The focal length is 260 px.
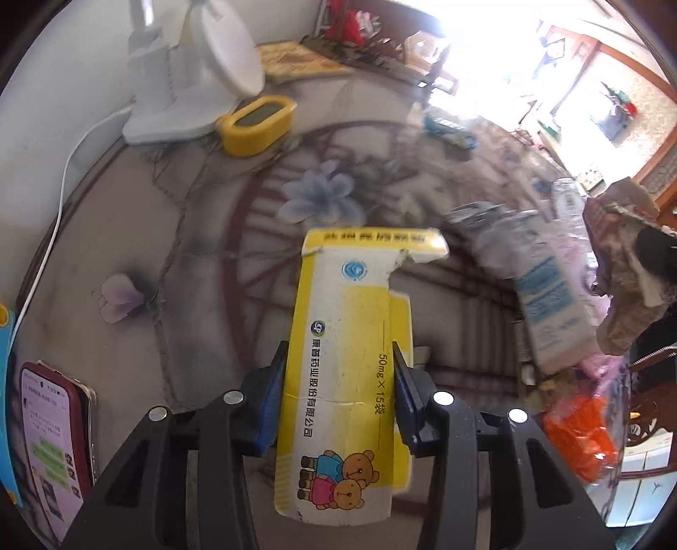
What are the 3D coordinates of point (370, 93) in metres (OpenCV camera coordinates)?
(0.051, -0.299, 0.325)

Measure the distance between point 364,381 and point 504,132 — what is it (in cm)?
62.4

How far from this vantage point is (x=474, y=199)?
0.258 meters

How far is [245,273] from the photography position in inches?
6.50

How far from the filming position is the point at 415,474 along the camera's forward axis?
131 mm

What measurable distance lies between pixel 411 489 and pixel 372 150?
0.303m

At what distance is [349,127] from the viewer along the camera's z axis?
263 millimetres

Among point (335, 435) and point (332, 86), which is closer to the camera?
point (335, 435)

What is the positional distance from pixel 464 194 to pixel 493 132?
30.2 cm

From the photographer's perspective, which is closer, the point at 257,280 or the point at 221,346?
the point at 221,346

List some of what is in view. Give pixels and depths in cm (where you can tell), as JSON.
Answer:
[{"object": "patterned table", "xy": [191, 237], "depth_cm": 16.7}, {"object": "orange bag", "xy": [580, 432]}, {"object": "phone", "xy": [51, 427]}]

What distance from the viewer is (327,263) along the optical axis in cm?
11.8

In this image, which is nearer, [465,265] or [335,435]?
[335,435]

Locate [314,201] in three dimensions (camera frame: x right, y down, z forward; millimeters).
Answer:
(-20, -67, 202)

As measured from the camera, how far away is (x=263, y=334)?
0.152 m

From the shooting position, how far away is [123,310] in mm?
133

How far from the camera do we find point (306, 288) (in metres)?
0.114

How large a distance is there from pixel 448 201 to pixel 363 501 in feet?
0.851
